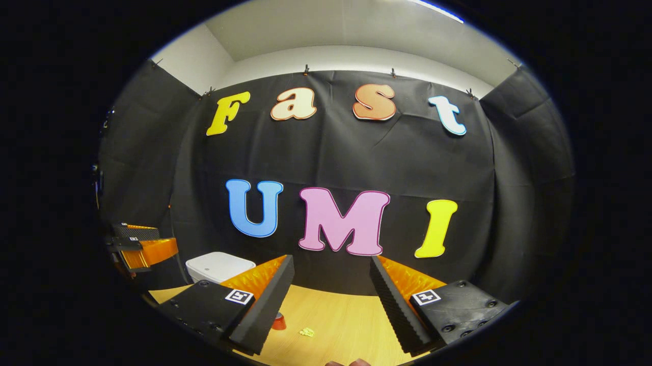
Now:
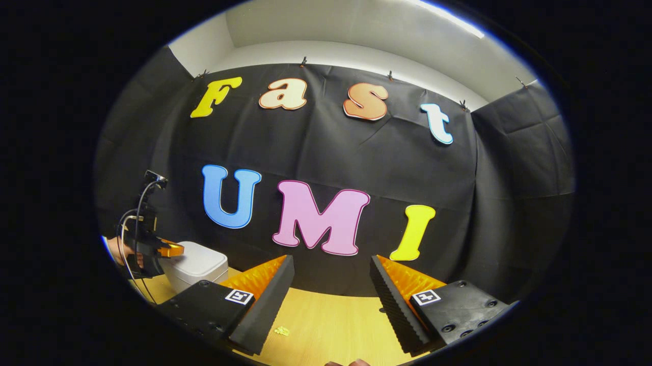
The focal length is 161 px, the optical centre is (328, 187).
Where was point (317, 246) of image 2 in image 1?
[342, 249]
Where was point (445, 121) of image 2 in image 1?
[455, 112]
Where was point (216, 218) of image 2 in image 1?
[243, 228]
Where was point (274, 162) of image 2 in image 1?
[294, 172]
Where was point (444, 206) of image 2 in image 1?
[465, 199]
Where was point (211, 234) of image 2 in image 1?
[239, 244]
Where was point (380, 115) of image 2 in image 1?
[390, 114]
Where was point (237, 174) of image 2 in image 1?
[260, 185]
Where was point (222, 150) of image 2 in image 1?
[242, 164]
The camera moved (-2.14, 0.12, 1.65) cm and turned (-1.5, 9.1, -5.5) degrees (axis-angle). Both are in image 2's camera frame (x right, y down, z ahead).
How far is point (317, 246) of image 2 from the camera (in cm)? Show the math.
In image 1: (342, 249)
Lens distortion: too large to triangulate
Depth ≈ 62.7 cm
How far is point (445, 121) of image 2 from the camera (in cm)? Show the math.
In image 1: (455, 112)
Lens distortion: too large to triangulate
Depth ≈ 61.3 cm
